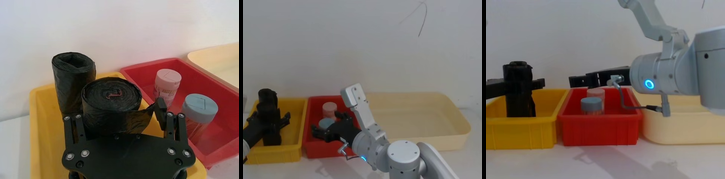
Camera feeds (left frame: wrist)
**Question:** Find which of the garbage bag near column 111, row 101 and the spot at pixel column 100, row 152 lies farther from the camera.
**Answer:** The garbage bag near column 111, row 101.

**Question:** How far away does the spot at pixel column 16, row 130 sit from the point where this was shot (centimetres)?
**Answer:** 27.4 cm.

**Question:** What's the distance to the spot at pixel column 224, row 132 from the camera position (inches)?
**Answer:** 11.9 in.

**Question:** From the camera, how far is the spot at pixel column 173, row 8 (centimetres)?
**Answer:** 32.7 cm.

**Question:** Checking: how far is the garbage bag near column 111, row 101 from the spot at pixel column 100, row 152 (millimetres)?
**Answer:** 42 mm.

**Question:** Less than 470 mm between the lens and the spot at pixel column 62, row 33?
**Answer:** Yes.

